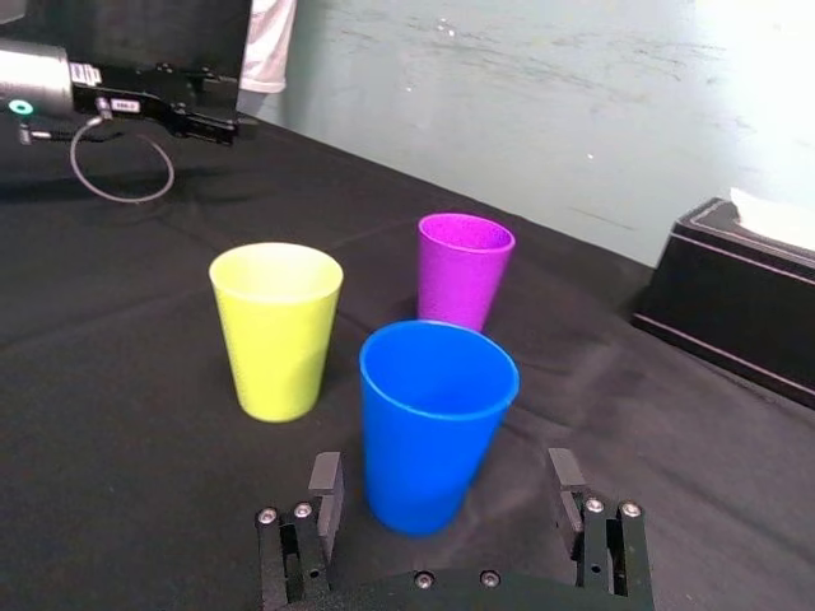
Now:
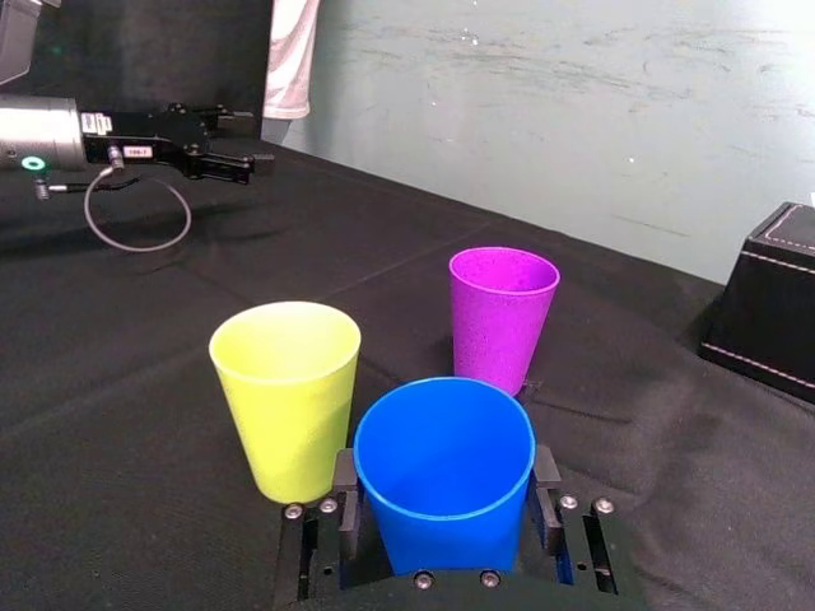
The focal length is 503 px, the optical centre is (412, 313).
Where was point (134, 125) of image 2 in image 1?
[121, 79]
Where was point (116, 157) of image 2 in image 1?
[104, 108]
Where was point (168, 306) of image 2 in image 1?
[151, 255]
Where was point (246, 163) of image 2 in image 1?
[231, 125]
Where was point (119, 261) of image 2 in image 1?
[98, 212]
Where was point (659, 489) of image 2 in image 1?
[587, 424]
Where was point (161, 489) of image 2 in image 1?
[153, 404]
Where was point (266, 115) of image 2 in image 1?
[243, 86]
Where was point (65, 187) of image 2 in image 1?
[49, 135]
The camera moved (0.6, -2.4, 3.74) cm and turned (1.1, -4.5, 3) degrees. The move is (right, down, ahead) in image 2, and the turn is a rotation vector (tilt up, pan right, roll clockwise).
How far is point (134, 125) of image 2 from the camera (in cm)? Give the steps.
In image 1: (121, 79)
Lens distortion: small
With the camera's turn undone = (121, 79) rotated by (-1.1, 4.5, -3) degrees = (163, 114)
Parallax in x = 163 − 134 = 29 px
Pixels from centre = 163 − 412 = -249 px
Depth = (focal length × move right − pixels from centre × move ahead) ÷ parallax = (503 × 0.6 − (-249) × 3.74) ÷ 29 = (301.8 − (-931.26)) ÷ 29 = 1233.06 ÷ 29 = 42.5 cm
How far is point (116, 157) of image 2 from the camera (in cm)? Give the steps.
In image 1: (104, 108)
Lens distortion: small
With the camera's turn undone = (104, 108) rotated by (-1.1, 4.5, -3) degrees = (148, 142)
Parallax in x = 148 − 116 = 32 px
Pixels from centre = 148 − 412 = -264 px
Depth = (focal length × move right − pixels from centre × move ahead) ÷ parallax = (503 × 0.6 − (-264) × 3.74) ÷ 32 = (301.8 − (-987.36)) ÷ 32 = 1289.16 ÷ 32 = 40.3 cm
